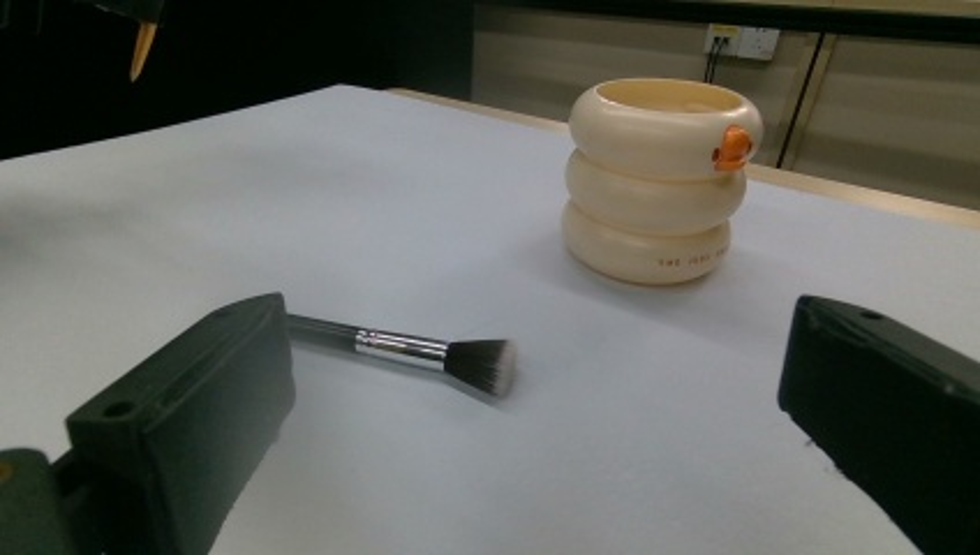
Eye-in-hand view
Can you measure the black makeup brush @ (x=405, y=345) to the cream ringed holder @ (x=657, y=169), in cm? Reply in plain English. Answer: Straight-line distance, the black makeup brush to the cream ringed holder: 15.1 cm.
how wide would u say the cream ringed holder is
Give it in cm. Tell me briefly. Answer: The width of the cream ringed holder is 9.7 cm.
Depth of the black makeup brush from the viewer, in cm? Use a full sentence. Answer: From the viewpoint of this photo, the black makeup brush is 23.4 cm away.
